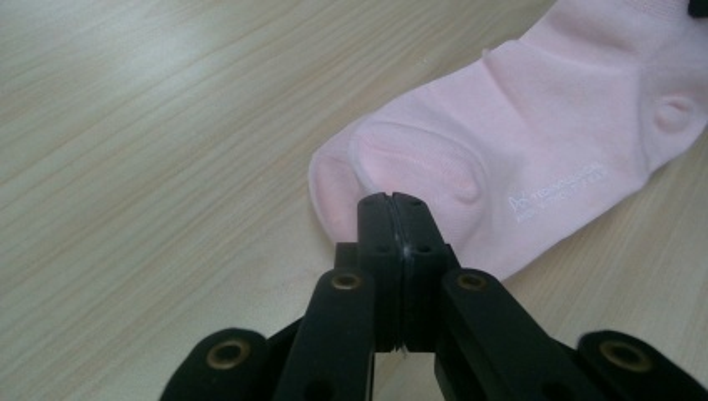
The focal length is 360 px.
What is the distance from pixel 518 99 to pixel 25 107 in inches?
9.32

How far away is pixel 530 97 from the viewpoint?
155 millimetres

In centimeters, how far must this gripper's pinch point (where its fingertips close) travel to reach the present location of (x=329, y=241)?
5.1

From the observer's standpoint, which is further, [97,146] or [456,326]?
[97,146]

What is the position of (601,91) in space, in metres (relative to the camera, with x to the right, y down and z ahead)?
(0.105, -0.047, 0.153)

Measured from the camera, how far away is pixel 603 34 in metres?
0.162

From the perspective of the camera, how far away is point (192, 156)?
0.175m

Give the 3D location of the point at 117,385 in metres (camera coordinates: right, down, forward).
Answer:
(-0.085, 0.067, 0.130)

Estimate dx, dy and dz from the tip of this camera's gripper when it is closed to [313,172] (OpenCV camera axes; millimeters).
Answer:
(-28, -20, 51)

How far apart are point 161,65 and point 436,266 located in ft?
0.648

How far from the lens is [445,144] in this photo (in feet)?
0.374

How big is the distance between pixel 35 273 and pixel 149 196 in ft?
0.167

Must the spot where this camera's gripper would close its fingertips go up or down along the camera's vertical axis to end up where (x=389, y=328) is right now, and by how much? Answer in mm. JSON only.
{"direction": "down", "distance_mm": 19}

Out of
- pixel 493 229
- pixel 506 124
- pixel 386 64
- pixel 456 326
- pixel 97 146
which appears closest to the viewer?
pixel 456 326

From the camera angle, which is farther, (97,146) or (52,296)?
(97,146)

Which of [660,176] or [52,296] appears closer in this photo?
[52,296]

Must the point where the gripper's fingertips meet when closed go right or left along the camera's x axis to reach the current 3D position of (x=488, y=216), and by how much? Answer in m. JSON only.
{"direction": "right", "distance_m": 0.036}

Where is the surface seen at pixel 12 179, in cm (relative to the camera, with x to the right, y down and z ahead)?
(-15.4, -1.0, 16.2)

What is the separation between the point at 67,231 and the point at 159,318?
5.8 cm

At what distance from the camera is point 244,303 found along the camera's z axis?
14.6 cm

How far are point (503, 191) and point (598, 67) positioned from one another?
79mm

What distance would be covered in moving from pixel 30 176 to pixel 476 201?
0.632 feet

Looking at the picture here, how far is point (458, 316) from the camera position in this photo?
0.060 meters

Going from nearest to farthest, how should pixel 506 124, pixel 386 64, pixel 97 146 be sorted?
pixel 506 124
pixel 97 146
pixel 386 64

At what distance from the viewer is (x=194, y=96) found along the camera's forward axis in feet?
0.627

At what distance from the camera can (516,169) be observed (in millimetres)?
141

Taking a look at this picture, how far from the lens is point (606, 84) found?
0.154m
